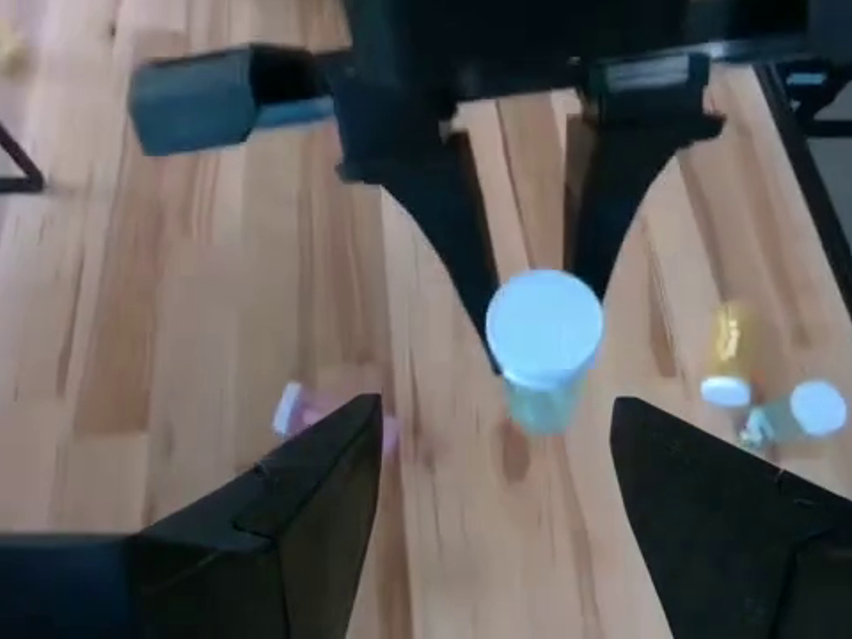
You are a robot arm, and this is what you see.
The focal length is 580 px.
Find the offset of the white cap at pixel 545,309 from the fingertip point, expressed in the gripper frame.
9mm to the right, then 16mm up, then 23mm forward

